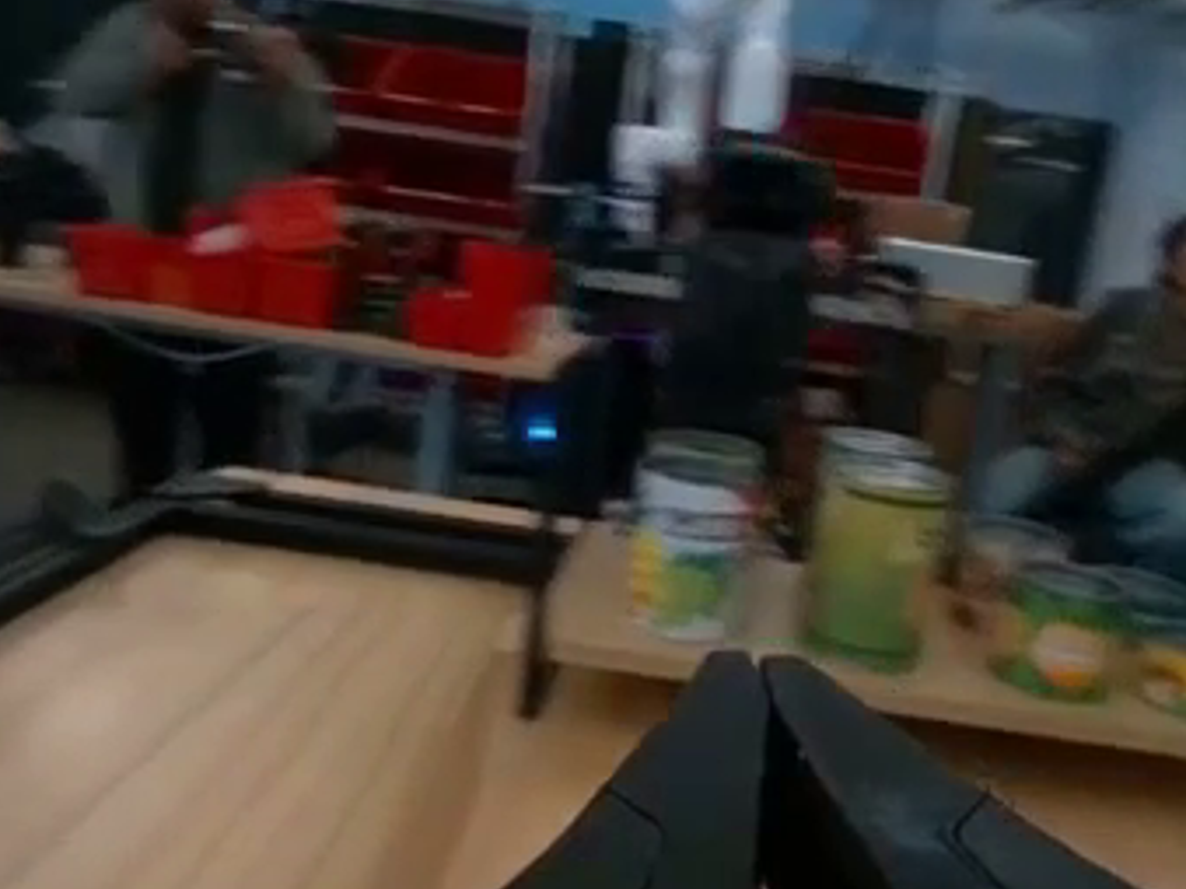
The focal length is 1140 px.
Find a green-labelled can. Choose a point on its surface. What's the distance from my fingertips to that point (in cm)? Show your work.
Where the fingertips would meet: at (780, 720), depth ≈ 11.0 cm
Green-labelled can: at (883, 523), depth ≈ 58.2 cm
Forward = object depth − fingertip depth = 58.2 − 11.0 = 47.2 cm
Right of the fingertips ≈ 9.7 cm
Down from the fingertips ≈ -1.8 cm
Straight-line distance = √(forward² + right² + down²) = √(47.2² + 9.7² + (-1.8)²) = 48.2 cm
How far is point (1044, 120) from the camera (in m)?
4.714
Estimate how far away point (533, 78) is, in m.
4.374
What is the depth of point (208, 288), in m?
2.259
